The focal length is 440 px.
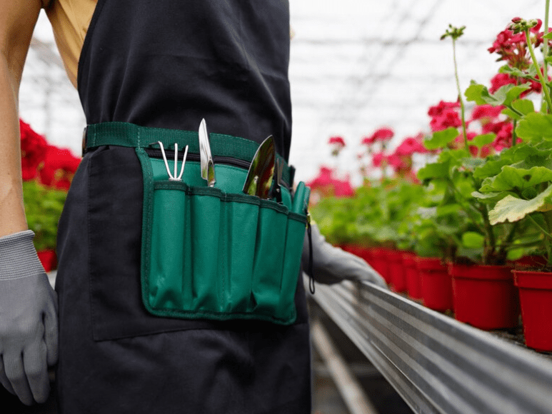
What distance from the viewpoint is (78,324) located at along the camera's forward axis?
0.66 metres

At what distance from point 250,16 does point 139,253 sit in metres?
0.50

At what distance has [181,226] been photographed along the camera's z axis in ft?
2.30

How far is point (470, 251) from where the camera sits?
1.09m

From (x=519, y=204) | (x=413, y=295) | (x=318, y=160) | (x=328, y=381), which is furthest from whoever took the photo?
(x=318, y=160)

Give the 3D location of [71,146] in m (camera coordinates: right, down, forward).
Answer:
(-5.73, -1.69, 12.31)

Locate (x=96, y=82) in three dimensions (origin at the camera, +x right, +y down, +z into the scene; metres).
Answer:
(-0.31, -0.22, 0.76)

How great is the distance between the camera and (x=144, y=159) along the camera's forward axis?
2.31ft

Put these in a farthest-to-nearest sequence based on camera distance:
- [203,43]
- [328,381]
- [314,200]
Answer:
[314,200], [328,381], [203,43]

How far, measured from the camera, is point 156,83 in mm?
742

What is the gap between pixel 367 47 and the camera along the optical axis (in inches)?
345

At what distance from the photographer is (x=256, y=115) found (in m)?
0.84

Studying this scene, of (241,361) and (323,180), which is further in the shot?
(323,180)

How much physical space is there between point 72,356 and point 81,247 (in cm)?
16

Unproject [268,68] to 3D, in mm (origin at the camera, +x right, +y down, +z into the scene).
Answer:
(-16, -279, 895)

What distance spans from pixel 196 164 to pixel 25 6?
15.2 inches

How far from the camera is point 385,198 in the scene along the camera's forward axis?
7.13 ft

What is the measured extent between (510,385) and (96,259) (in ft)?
1.86

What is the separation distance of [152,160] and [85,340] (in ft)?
0.96

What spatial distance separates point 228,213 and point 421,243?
70cm

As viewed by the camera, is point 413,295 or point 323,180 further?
point 323,180

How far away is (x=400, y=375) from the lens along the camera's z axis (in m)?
0.77
